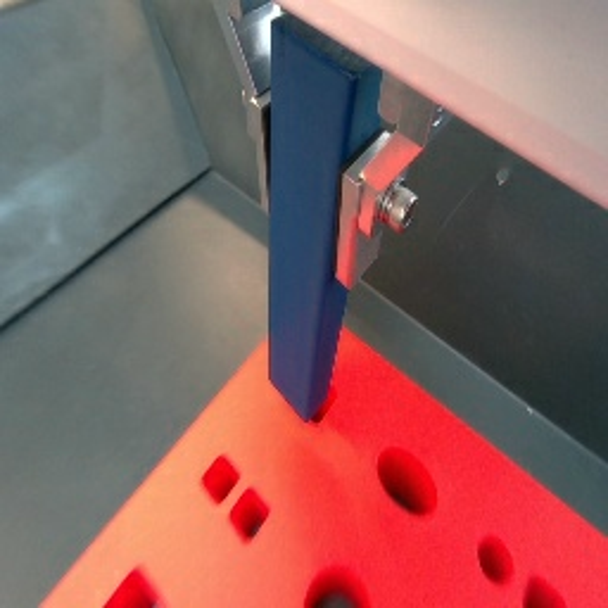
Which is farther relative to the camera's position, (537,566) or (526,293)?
(526,293)

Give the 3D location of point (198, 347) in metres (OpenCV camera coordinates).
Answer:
(-0.089, 0.030, 0.333)

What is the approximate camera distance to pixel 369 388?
0.251m

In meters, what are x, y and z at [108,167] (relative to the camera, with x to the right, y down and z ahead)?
(-0.211, -0.114, 0.410)

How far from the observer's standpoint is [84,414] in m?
0.303

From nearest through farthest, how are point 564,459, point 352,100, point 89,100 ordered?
point 352,100 → point 564,459 → point 89,100

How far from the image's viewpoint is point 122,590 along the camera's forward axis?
19.8 centimetres

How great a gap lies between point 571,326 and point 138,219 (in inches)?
16.39

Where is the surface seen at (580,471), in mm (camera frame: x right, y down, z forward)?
(205, 91, 265)

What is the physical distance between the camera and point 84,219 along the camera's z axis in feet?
1.289

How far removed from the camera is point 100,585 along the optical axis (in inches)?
7.69

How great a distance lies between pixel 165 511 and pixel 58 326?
0.715ft

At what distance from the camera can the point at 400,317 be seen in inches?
13.48

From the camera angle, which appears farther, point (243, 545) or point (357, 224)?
point (243, 545)

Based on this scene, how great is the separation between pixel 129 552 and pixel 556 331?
301 mm

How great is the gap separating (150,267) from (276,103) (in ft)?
1.005

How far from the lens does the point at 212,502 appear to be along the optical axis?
21.5 cm

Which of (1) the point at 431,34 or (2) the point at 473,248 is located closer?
(1) the point at 431,34

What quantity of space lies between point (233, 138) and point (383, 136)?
1.097 feet

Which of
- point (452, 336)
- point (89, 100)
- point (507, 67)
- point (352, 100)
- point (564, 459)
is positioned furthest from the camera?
point (89, 100)

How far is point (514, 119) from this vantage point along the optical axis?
2.54 inches

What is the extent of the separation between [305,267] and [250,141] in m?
0.287

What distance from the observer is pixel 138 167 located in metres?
0.426
